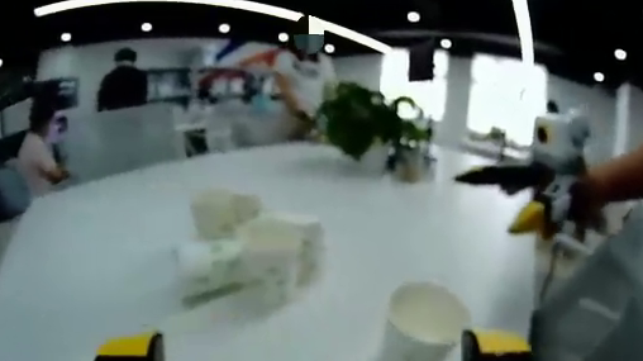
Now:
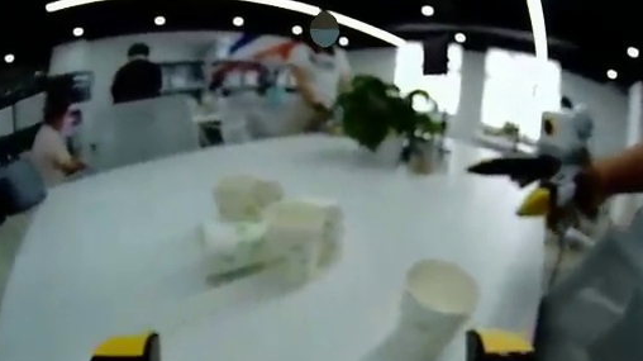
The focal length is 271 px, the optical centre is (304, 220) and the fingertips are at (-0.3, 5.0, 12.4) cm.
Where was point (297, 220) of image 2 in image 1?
[273, 241]
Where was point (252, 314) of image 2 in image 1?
[229, 338]
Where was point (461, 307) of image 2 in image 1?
[447, 335]
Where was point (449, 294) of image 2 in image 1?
[436, 320]
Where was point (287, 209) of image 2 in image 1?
[263, 228]
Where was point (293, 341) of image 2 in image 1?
out of view
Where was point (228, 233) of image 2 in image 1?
[203, 252]
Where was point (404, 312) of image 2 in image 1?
[387, 340]
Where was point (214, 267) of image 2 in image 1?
[189, 289]
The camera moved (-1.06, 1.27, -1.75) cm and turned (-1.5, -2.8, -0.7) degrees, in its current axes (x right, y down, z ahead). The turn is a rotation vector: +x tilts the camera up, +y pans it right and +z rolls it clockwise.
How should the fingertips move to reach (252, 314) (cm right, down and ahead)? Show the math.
Match in image 1: (229, 338)
Lens distortion: too large to triangulate
Depth by eye ≈ 27.9 cm
Right of the camera ≈ -5.7 cm
Down from the camera ≈ 10.3 cm
Offset = (right, down, depth) - fingertips = (-5.7, 10.3, 27.9) - (-0.3, 5.0, 12.4) = (-5.4, 5.3, 15.5) cm
Between the fingers? no
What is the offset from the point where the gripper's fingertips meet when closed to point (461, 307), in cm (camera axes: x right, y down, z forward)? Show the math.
Match in image 1: (447, 335)
Lens distortion: too large to triangulate
Depth by eye ≈ 18.1 cm
Right of the camera ≈ 12.4 cm
Down from the camera ≈ 6.9 cm
Offset = (right, down, depth) - fingertips = (12.4, 6.9, 18.1) - (-0.3, 5.0, 12.4) = (12.7, 1.9, 5.7) cm
Between the fingers? no
